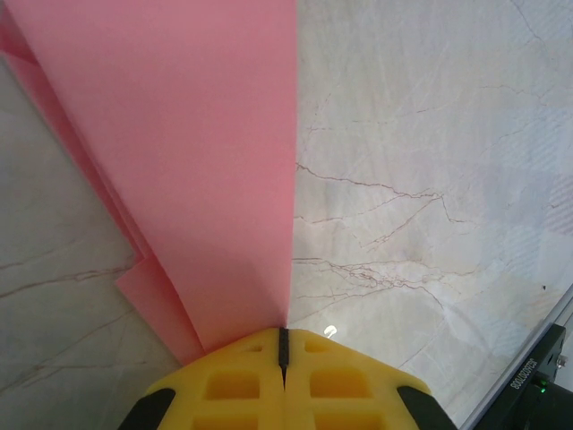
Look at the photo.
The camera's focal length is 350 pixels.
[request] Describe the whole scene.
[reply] A folded piece of pink paper lies on a pale marbled surface with reddish-brown veins. Yellow gripper fingers with black parts reach in from the bottom, their tips at the paper's lower end. A black device with a small green light is partly visible at the lower right.
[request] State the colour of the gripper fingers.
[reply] Yellow with black parts
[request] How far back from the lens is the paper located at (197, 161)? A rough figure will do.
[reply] around 7 centimetres
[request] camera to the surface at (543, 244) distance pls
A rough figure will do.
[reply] around 26 centimetres
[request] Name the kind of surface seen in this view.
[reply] A pale, marble-patterned surface
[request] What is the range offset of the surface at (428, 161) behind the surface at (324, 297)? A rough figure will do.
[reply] around 2 centimetres
